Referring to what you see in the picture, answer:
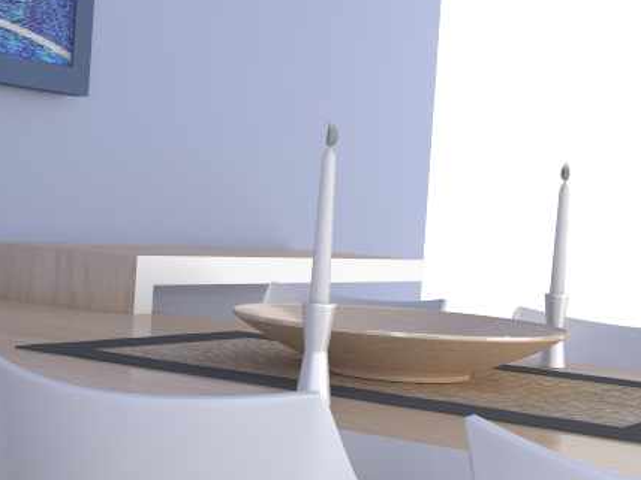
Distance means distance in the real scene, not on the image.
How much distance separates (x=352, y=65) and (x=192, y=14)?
2.83 feet

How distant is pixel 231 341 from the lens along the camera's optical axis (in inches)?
89.7

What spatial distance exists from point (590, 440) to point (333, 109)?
9.26 ft

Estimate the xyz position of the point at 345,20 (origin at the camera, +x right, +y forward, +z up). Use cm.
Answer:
(8, 424, 70)

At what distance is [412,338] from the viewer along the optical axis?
1.73m

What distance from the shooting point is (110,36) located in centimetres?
329

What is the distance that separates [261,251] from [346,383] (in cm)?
173

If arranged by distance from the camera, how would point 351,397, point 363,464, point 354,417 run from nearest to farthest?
point 363,464 → point 354,417 → point 351,397

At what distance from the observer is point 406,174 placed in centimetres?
466

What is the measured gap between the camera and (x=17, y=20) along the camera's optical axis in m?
2.92

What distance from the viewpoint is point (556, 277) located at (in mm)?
2238

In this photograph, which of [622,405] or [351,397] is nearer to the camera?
[351,397]

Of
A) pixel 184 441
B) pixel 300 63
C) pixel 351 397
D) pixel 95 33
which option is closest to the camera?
pixel 184 441

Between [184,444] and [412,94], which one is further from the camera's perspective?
[412,94]

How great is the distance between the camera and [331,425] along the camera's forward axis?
1177mm

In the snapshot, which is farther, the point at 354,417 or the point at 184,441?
the point at 354,417

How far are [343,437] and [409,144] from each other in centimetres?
330

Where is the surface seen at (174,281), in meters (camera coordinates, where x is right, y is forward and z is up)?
(-0.31, 2.83, -0.09)

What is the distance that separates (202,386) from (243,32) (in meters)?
2.22

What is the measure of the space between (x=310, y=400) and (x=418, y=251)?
11.9 ft

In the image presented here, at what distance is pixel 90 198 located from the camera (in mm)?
3265

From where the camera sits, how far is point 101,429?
1222 millimetres

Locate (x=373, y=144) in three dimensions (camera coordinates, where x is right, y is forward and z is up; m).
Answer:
(0.18, 4.45, 0.32)
